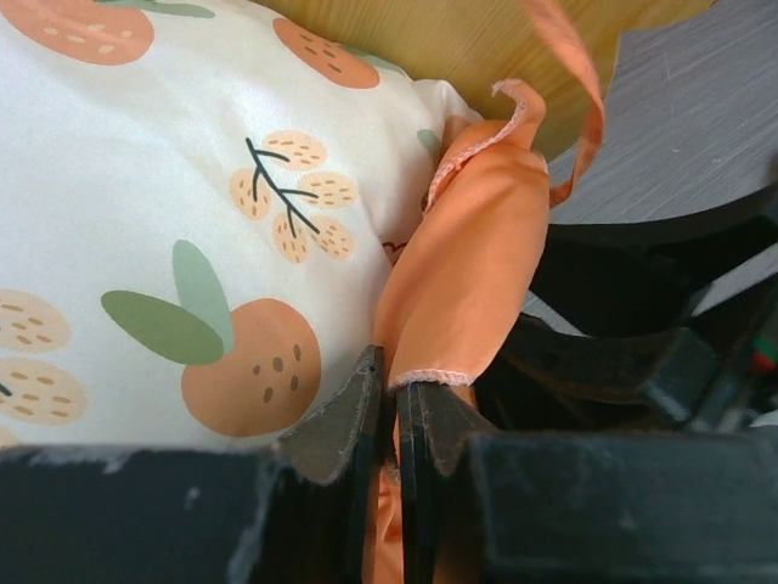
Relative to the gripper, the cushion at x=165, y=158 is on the left.
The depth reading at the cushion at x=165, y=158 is 13.5 cm.
